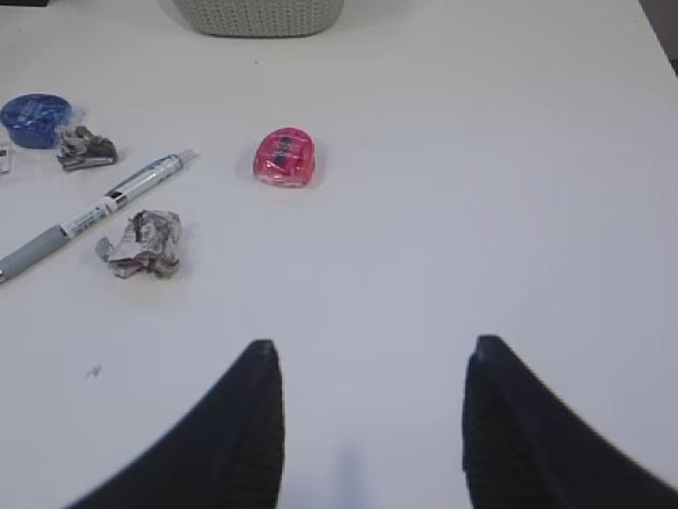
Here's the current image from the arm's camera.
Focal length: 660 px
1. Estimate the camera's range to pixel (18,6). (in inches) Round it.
Maybe 22 in.
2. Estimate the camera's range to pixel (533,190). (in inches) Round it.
Maybe 17 in.
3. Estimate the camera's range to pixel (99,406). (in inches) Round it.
Maybe 14 in.
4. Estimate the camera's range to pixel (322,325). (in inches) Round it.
Maybe 15 in.
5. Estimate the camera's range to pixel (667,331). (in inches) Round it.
Maybe 14 in.
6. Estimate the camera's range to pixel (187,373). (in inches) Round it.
Maybe 14 in.
